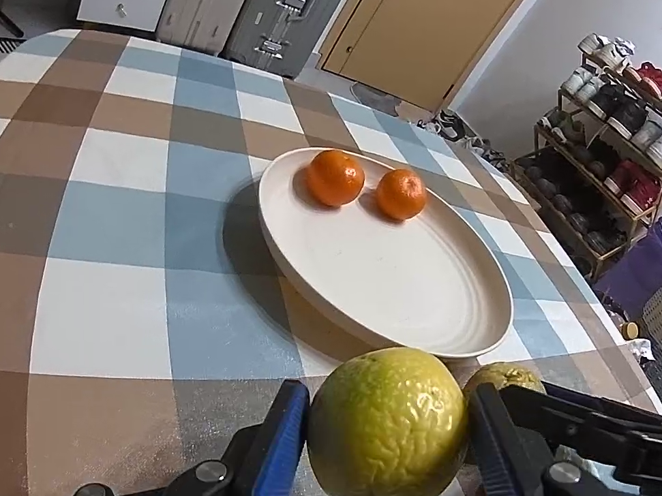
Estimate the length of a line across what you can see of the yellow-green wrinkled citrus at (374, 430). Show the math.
Actual span ≈ 4.3 cm
Edge pixels: (308, 430), (465, 430)
Apparent span = 465 - 308 = 157 px
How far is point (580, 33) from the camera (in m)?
1.865
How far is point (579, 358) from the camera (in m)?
0.363
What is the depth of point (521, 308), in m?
0.366
